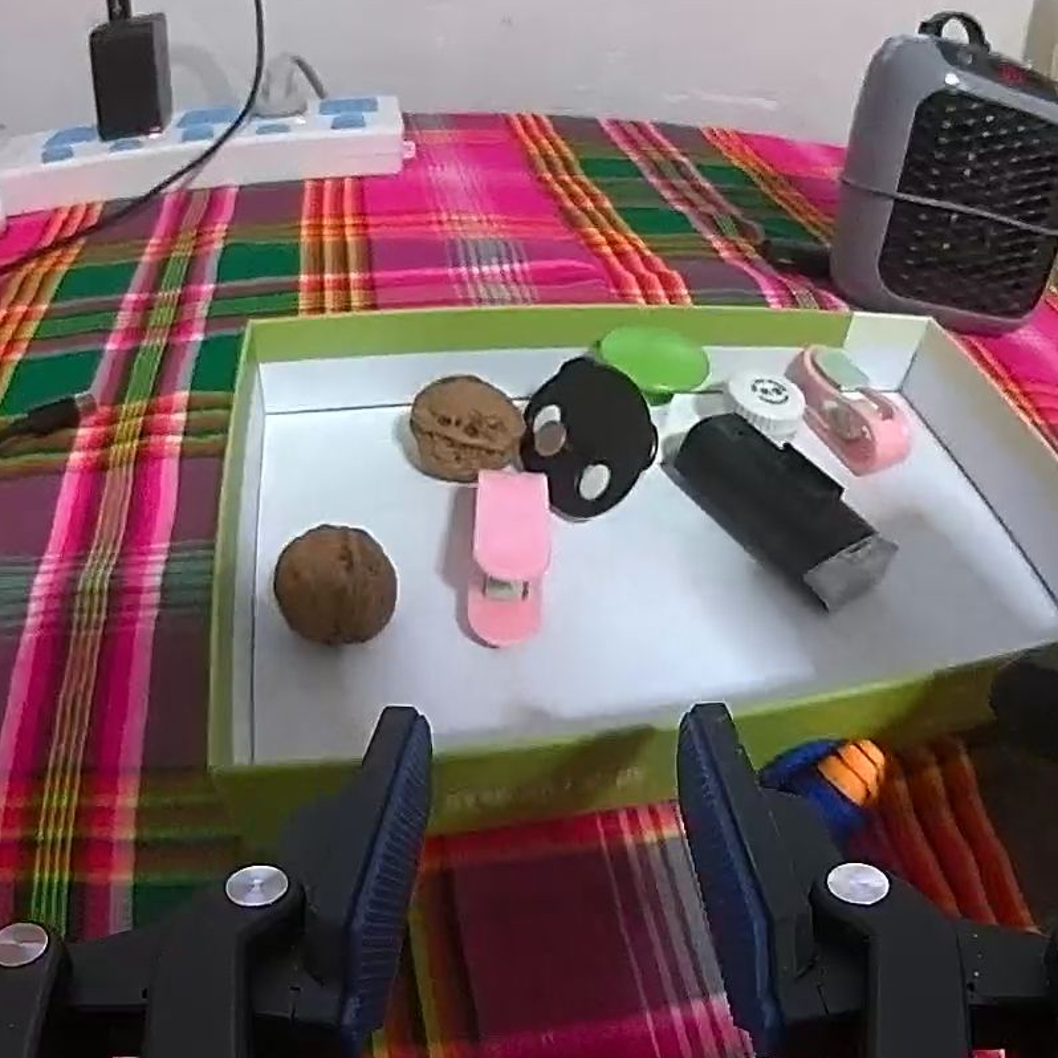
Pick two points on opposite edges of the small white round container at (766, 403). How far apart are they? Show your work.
Physical span ≈ 2.7 cm
Opposite edges: (736, 374), (802, 428)
Apparent span = sqrt((802 - 736)^2 + (428 - 374)^2) = 85 px
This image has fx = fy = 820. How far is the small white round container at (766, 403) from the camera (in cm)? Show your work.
Depth = focal length * physical span / apparent span = 820 * 2.7 / 85 = 26.0 cm
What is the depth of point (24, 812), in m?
0.145
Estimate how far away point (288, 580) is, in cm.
17.3
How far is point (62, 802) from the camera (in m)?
0.149
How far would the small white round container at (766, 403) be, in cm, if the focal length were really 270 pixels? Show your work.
Depth = focal length * physical span / apparent span = 270 * 2.7 / 85 = 8.6 cm
